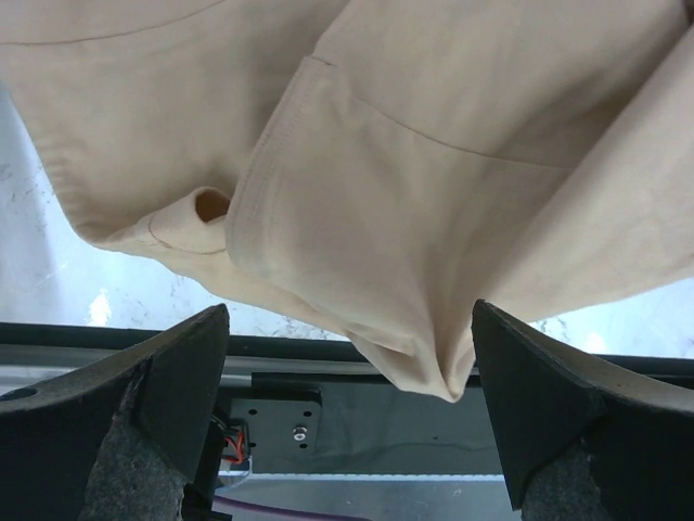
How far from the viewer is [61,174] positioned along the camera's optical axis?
21.4 cm

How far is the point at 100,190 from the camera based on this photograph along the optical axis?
22.0 centimetres

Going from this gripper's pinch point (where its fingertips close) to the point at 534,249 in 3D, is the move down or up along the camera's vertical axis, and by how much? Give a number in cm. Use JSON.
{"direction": "up", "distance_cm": 2.4}

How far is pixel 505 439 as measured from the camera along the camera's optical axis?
4.60 inches

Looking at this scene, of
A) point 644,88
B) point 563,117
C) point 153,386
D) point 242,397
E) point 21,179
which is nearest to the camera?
point 153,386

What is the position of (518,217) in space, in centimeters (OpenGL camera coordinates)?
(7.9, 2.1, -20.1)

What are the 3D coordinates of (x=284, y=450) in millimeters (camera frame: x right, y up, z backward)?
(-55, -150, -337)

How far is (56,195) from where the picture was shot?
217mm

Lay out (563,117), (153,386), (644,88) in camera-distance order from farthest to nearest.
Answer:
(563,117), (644,88), (153,386)

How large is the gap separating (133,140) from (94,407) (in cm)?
17.1

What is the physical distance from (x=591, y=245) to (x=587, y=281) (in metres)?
0.02

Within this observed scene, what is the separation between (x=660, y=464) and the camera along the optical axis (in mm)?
58

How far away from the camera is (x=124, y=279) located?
9.92 inches

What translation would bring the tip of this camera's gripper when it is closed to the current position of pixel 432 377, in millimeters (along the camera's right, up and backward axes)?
(35, -30, -29)

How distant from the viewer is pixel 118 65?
0.622 feet

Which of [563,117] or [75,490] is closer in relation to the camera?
[75,490]

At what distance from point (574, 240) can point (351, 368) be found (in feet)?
0.61

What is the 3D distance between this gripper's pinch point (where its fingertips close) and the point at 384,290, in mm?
32

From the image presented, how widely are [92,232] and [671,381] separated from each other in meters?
0.43

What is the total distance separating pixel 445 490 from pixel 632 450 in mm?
390

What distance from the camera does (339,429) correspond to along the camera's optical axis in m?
0.34

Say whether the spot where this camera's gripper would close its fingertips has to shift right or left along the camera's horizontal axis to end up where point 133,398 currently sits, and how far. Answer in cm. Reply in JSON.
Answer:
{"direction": "left", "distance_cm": 4.3}

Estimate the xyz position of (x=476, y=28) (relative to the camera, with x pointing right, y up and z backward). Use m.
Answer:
(0.052, 0.097, -0.176)

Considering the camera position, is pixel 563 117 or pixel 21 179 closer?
pixel 563 117

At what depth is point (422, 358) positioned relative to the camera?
17.6cm

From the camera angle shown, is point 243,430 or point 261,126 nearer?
point 261,126

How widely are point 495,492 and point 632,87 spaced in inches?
14.93
